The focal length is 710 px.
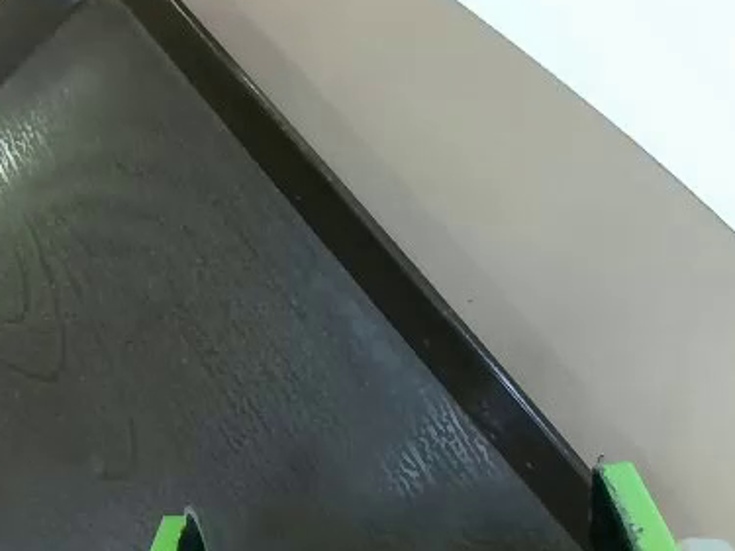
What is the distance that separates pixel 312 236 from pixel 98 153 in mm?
99

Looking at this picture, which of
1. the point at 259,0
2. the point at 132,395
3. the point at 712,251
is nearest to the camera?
the point at 712,251

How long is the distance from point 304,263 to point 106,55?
12.9cm

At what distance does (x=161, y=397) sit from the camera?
25.3 centimetres

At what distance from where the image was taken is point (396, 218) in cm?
25.5

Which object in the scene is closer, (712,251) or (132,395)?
(712,251)

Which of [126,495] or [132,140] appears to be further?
[132,140]

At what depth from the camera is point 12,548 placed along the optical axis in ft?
0.835

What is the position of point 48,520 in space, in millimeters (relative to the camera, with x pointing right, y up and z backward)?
(-128, -99, -254)

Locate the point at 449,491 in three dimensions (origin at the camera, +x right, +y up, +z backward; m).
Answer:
(0.028, -0.073, -0.232)

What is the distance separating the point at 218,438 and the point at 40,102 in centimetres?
16.5

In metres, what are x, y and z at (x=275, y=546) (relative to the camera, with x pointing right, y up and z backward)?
(-0.032, -0.096, -0.239)

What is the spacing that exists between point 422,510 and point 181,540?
0.432 ft

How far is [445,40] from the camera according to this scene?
0.261m

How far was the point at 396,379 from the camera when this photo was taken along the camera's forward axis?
0.240 m

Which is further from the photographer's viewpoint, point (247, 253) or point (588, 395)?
point (247, 253)

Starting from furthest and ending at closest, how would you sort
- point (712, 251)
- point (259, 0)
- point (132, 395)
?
1. point (259, 0)
2. point (132, 395)
3. point (712, 251)

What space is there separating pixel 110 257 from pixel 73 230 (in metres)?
0.022

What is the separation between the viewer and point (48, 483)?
256 mm

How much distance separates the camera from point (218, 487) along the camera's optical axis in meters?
0.245

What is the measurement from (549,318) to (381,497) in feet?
0.278

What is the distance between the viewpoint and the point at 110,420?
0.837 feet

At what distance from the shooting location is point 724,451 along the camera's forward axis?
224 millimetres
